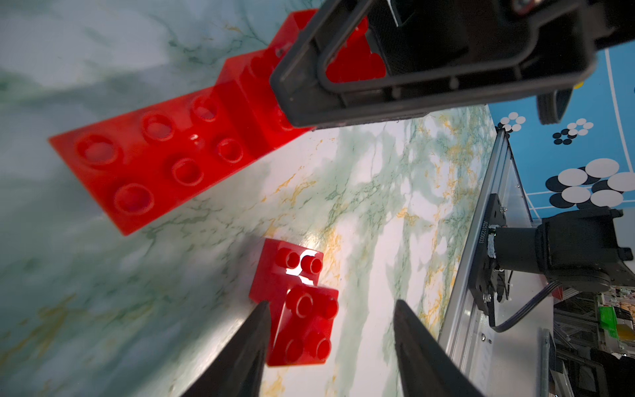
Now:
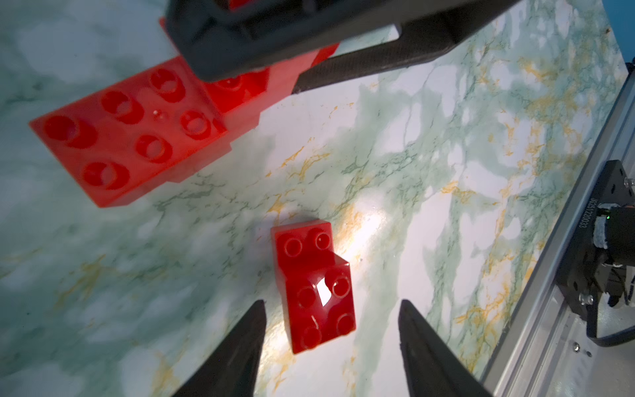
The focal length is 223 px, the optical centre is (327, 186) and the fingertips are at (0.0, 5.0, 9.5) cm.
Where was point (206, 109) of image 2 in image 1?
[240, 137]
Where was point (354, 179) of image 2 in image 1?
[335, 205]
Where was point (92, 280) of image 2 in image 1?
[53, 328]
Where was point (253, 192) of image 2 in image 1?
[249, 216]
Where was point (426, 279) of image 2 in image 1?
[388, 292]
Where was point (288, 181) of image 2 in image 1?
[281, 206]
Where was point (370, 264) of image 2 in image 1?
[348, 283]
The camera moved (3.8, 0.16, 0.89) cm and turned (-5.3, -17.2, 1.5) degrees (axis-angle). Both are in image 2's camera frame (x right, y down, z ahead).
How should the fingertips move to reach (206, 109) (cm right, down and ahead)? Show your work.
Same point in image 1: (240, 137)
Lens distortion: small
Without the rotation = (240, 137) rotated by (5.3, 17.2, -1.5) degrees = (308, 120)
Disparity in x = 308 − 206 = 102 px
Pixels from centre = 308 − 327 = -19 px
Depth = (focal length × move right − pixels from centre × move ahead) / disparity = (223 × 3.8 − (-19) × 0.89) / 102 = (847.4 − (-16.91)) / 102 = 864.31 / 102 = 8.5 cm
Right of the camera = (x − centre x) × depth / focal length = (206 − 327) × 8.5 / 223 = -4.6 cm
Down from the camera = (y − centre y) × depth / focal length = (109 − 186) × 8.5 / 223 = -2.9 cm
From the fingertips = (right, down, depth) − fingertips = (-4.6, -2.9, 8.5) − (0.0, 5.0, 9.5) = (-4.6, -7.9, -1.0) cm
Is that point where the fingertips would close? no
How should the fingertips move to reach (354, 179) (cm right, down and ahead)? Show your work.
Same point in image 1: (335, 205)
Lens distortion: small
Without the rotation = (335, 205) rotated by (5.3, 17.2, -1.5) degrees = (405, 184)
Disparity in x = 405 − 354 = 51 px
Pixels from centre = 405 − 327 = 78 px
Depth = (focal length × move right − pixels from centre × move ahead) / disparity = (223 × 3.8 − 78 × 0.89) / 51 = (847.4 − 69.42) / 51 = 777.98 / 51 = 15.3 cm
Right of the camera = (x − centre x) × depth / focal length = (354 − 327) × 15.3 / 223 = 1.9 cm
Down from the camera = (y − centre y) × depth / focal length = (179 − 186) × 15.3 / 223 = -0.5 cm
From the fingertips = (right, down, depth) − fingertips = (1.9, -0.5, 15.3) − (0.0, 5.0, 9.5) = (1.9, -5.5, 5.8) cm
Is that point where the fingertips would close? no
